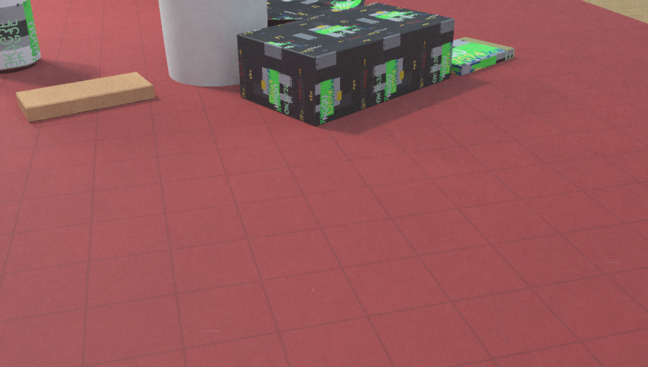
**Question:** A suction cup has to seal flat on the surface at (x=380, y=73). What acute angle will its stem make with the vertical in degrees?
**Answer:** 90

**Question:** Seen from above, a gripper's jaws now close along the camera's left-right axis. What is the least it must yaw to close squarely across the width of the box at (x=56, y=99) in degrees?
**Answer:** 59

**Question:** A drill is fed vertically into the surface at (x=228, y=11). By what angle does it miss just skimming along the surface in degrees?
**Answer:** 1

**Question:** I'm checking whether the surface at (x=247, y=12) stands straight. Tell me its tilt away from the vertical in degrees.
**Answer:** 1

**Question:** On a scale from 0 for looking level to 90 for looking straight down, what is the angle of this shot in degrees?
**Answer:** 27

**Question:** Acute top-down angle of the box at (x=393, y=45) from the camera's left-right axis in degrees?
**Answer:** 43

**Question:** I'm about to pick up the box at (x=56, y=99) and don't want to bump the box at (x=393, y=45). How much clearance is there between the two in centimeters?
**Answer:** 6.1

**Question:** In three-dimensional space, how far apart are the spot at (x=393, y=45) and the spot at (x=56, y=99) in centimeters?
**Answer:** 23.0

